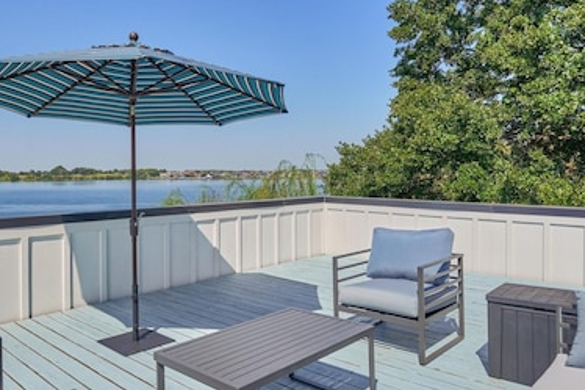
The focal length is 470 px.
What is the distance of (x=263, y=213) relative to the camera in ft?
21.4

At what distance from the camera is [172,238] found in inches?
213

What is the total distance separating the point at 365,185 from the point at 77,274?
5790 millimetres

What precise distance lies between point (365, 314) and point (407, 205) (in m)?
3.29

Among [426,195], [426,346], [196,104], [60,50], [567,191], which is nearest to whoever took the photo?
[60,50]

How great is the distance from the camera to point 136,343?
3.65 meters

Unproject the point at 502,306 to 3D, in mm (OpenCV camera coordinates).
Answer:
(1334, 711, 3185)

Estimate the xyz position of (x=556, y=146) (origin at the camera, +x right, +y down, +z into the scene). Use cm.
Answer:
(546, -103, 1038)

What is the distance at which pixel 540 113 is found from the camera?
30.1 ft

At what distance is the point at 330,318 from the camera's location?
2.99 metres

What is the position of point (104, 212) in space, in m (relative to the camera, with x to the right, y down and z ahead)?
(-1.98, 0.18, 4.71)

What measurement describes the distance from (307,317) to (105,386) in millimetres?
1376

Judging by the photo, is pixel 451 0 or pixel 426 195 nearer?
pixel 426 195

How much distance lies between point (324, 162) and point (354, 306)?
556 cm

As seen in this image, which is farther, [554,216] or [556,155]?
[556,155]

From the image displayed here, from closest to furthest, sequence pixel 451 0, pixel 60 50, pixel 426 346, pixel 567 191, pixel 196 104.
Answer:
pixel 60 50 → pixel 426 346 → pixel 196 104 → pixel 567 191 → pixel 451 0

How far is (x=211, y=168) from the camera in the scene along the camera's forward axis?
7776mm

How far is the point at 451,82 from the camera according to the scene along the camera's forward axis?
1190cm

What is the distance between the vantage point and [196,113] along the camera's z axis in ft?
15.4

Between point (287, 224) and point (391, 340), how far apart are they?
126 inches

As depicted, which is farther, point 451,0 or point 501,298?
point 451,0

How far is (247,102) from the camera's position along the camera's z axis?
435cm

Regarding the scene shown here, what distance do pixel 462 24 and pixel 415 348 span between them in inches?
422
